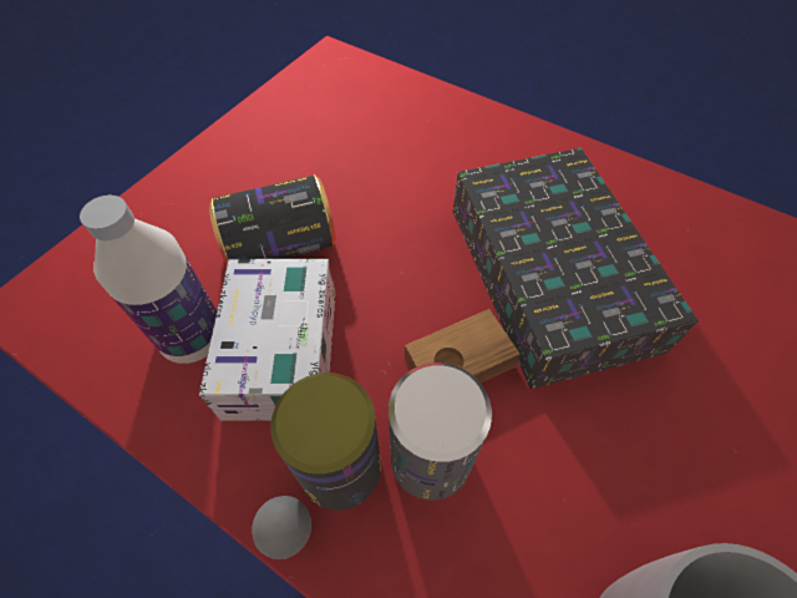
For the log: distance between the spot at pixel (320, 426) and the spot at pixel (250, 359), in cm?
12.1 cm

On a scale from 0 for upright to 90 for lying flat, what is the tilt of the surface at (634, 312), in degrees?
90°

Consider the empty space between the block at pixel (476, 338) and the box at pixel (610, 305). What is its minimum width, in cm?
0.5 cm

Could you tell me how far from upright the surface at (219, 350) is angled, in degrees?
90°

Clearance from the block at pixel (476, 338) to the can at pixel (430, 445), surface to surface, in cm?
1.3 cm

